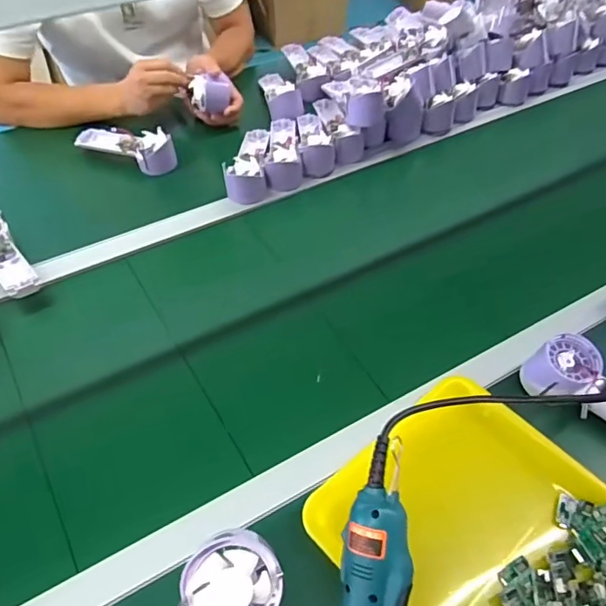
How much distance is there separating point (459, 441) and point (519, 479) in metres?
0.074

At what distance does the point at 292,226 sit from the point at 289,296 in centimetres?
19.8

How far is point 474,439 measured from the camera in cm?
51.0

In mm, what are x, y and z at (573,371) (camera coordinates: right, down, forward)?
(296, 77, 520)

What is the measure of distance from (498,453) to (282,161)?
536mm

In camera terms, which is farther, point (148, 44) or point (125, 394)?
point (148, 44)

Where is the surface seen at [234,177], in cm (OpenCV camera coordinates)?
(-10.4, -18.7, 78.0)

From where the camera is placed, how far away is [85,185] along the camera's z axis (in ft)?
3.358

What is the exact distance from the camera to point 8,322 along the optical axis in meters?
0.650

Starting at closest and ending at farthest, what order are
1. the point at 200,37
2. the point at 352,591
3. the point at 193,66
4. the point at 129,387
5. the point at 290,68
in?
the point at 352,591 → the point at 129,387 → the point at 193,66 → the point at 290,68 → the point at 200,37

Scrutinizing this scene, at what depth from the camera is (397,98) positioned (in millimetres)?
835

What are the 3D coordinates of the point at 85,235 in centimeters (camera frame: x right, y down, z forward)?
(-45.4, -13.3, 104.9)

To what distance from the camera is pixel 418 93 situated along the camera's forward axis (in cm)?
83.7

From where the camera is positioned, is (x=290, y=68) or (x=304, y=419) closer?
(x=304, y=419)

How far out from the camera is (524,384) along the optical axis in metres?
0.555

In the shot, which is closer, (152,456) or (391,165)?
(152,456)

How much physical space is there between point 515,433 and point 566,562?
12.7cm

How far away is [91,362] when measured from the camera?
60.5cm

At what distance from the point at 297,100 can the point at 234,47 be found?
0.751 ft

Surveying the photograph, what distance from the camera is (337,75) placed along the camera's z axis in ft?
3.160

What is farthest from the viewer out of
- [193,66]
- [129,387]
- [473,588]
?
[193,66]

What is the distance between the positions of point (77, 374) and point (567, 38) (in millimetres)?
1005

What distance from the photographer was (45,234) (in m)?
1.027
